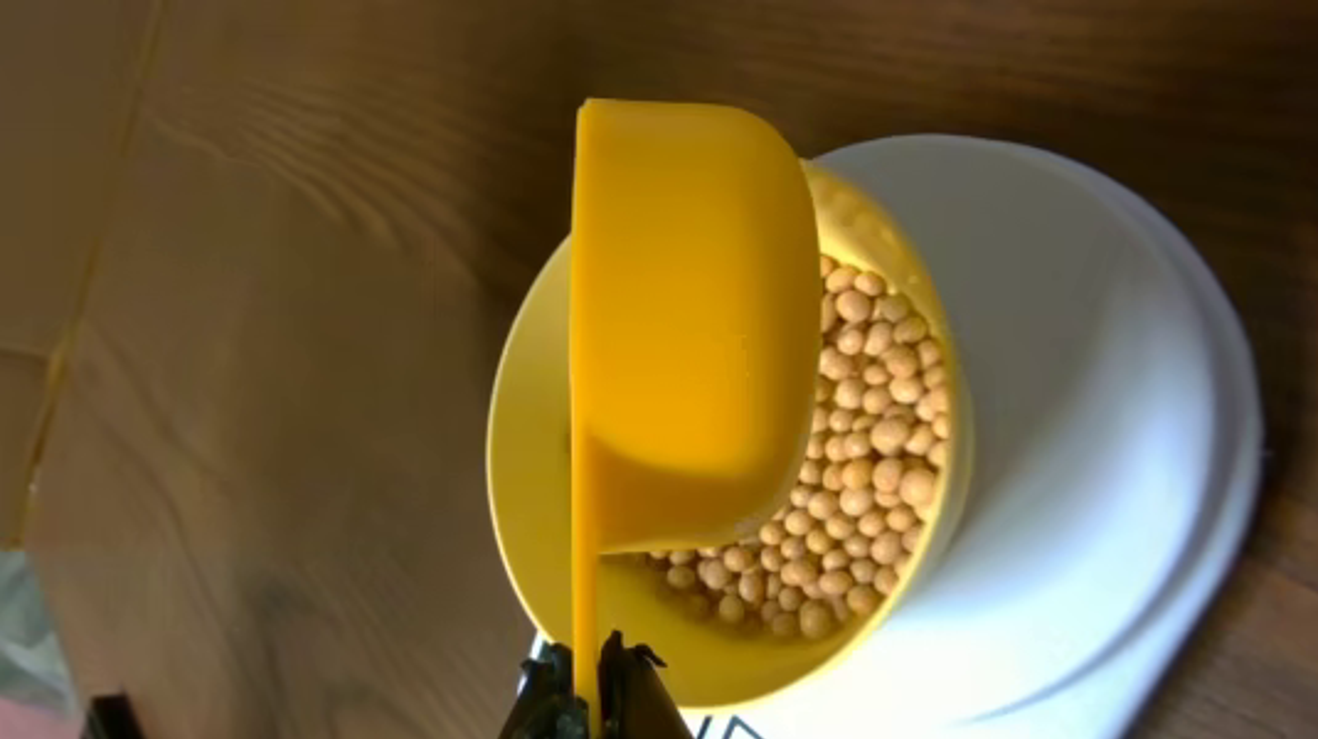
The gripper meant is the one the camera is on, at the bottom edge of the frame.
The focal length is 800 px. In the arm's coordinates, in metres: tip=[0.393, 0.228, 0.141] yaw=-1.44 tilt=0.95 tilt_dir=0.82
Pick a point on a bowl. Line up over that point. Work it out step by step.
Bowl: pixel (732, 668)
Spot straight below the gripper: (916, 694)
Offset right in the picture ≈ -0.027 m
Offset up in the picture ≈ 0.006 m
Picture right, in the arm's axes = (cos(yaw), sin(yaw)) = (cos(-1.44), sin(-1.44)) = (0.130, -0.991)
Picture up, in the arm's axes = (-sin(yaw), cos(yaw)) = (0.991, 0.130)
Move = offset right × picture right + offset up × picture up = -0.027 × (0.130, -0.991) + 0.006 × (0.991, 0.130) = (0.002, 0.028) m
New position = tip + move = (0.393, 0.228) + (0.002, 0.028) = (0.395, 0.256) m
Distance to move = √(0.002² + 0.028²) = 0.028 m
Lined up before moving (within 0.02 m)? 0.028 ≥ 0.02, so no
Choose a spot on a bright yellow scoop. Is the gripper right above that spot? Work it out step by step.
Bright yellow scoop: pixel (693, 225)
Spot straight below the gripper: (916, 694)
Offset right in the picture ≈ 0.021 m (as if seen from straight overhead; perspective puts the point's pixel left of the landing spot)
Offset up in the picture ≈ 0.059 m
Picture right, in the arm's axes = (cos(yaw), sin(yaw)) = (cos(-1.44), sin(-1.44)) = (0.130, -0.991)
Picture up, in the arm's axes = (-sin(yaw), cos(yaw)) = (0.991, 0.130)
Move = offset right × picture right + offset up × picture up = 0.021 × (0.130, -0.991) + 0.059 × (0.991, 0.130) = (0.061, -0.013) m
New position = tip + move = (0.393, 0.228) + (0.061, -0.013) = (0.454, 0.215) m
Distance to move = √(0.061² + (-0.013)²) = 0.062 m
Lined up (within 0.02 m)? 0.062 ≥ 0.02, so no
